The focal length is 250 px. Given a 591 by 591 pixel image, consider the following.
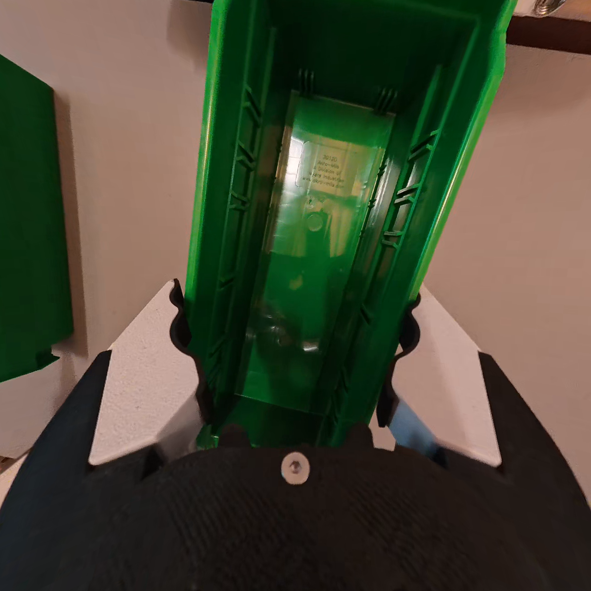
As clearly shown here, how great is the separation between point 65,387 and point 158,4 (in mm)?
441

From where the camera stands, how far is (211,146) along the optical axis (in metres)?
0.103

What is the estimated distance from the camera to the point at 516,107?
8.55 inches

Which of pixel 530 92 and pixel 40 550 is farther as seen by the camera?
pixel 530 92

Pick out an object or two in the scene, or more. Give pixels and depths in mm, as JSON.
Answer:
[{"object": "top bin", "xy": [335, 191], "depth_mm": 183}]

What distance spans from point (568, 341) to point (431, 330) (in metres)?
0.303

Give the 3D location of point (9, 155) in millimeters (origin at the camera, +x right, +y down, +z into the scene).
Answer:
(-244, -119, 211)

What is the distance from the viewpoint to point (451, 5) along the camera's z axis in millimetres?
99

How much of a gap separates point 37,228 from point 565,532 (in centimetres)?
38.0

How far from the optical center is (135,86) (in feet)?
0.772

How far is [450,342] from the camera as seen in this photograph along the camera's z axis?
0.279ft

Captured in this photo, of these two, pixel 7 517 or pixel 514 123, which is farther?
pixel 514 123

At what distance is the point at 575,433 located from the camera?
29.4 centimetres

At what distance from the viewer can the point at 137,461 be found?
0.177 ft

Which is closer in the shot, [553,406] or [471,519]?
[471,519]

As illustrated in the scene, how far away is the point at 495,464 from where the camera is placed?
0.054 metres

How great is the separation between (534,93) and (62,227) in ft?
1.561

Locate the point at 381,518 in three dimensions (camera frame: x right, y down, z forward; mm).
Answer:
(15, 39, 43)
